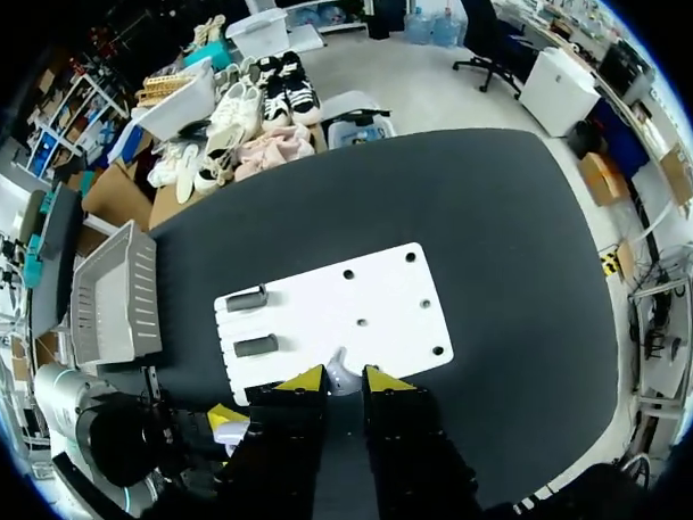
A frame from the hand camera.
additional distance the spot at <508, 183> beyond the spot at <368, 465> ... 8.8 centimeters
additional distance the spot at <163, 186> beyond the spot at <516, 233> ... 43.4 centimeters
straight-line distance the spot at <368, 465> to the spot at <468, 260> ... 31.5 centimeters
